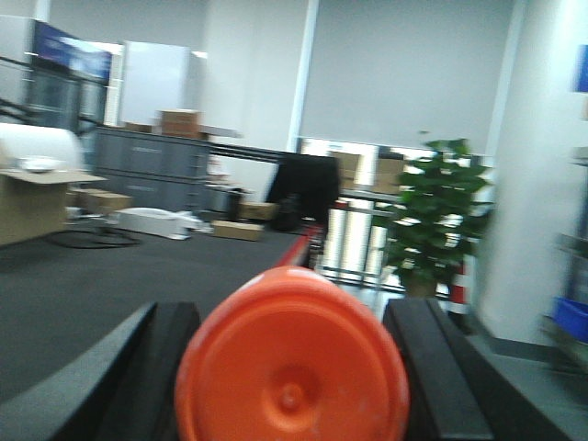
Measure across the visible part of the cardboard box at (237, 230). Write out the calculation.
Physical span ≈ 15.8 cm
Opposite edges: (213, 228), (260, 233)
Span in the image = √((260 − 213)² + (233 − 228)²) = 47 px
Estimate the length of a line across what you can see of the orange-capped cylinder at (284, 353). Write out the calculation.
Physical span ≈ 4.3 cm
Opposite edges: (185, 353), (398, 353)
Span in the image = 398 − 185 = 213 px
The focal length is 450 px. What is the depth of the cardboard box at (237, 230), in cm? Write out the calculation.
Depth = focal length × physical span ÷ span in the image = 450 × 15.8 ÷ 47 = 151.3 cm
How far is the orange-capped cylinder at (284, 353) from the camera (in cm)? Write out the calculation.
Depth = focal length × physical span ÷ span in the image = 450 × 4.3 ÷ 213 = 9.1 cm
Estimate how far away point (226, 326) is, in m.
0.091
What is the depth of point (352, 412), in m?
0.087
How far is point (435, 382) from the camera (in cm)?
8.3
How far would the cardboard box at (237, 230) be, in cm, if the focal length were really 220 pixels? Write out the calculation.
Depth = focal length × physical span ÷ span in the image = 220 × 15.8 ÷ 47 = 74.0 cm
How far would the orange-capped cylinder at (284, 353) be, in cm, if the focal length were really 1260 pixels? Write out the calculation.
Depth = focal length × physical span ÷ span in the image = 1260 × 4.3 ÷ 213 = 25.4 cm
